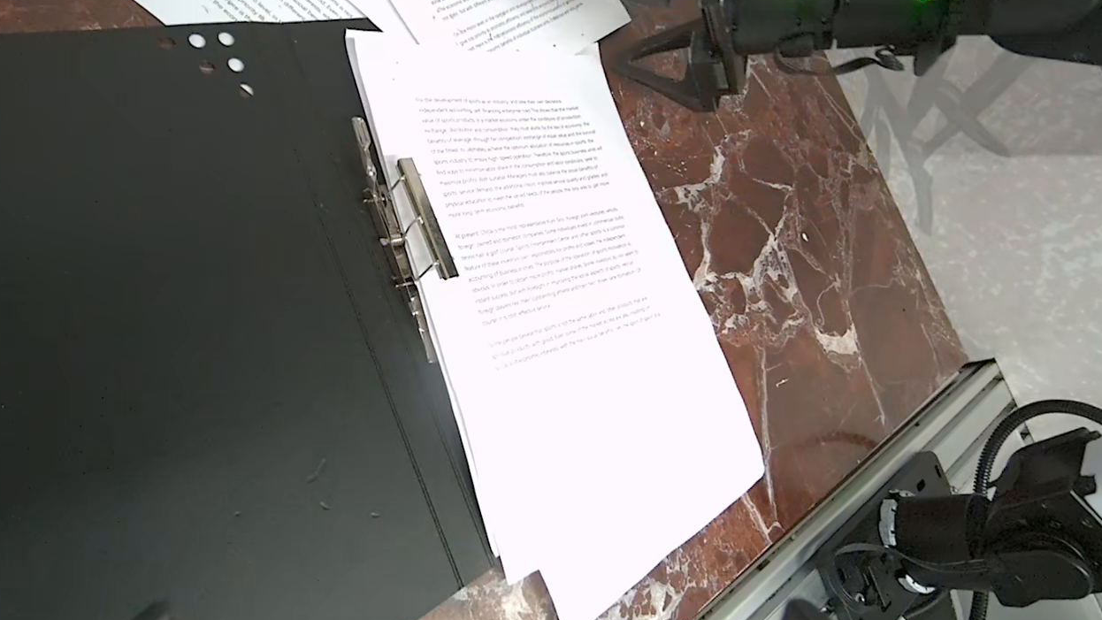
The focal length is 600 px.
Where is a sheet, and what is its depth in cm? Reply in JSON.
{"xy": [608, 428], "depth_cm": 37.3}
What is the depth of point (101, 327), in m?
0.256
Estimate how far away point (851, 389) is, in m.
0.516
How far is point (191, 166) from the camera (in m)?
0.294
